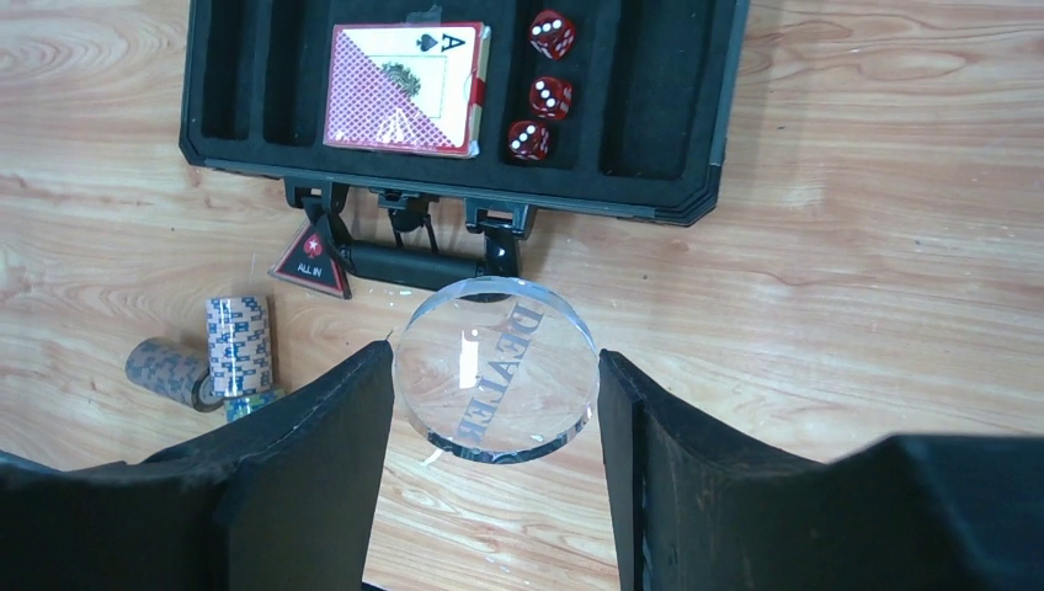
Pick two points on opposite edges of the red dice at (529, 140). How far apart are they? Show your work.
True span ≈ 2.1 cm
Edges: (509, 140), (549, 140)
Apparent span = 549 - 509 = 40 px
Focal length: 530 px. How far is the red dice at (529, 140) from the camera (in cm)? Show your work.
Depth = focal length × true span / apparent span = 530 × 2.1 / 40 = 27.8 cm
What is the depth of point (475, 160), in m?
0.273
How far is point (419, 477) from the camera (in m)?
0.356
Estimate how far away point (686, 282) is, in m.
0.294
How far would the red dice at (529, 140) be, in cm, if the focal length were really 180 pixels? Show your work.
Depth = focal length × true span / apparent span = 180 × 2.1 / 40 = 9.4 cm
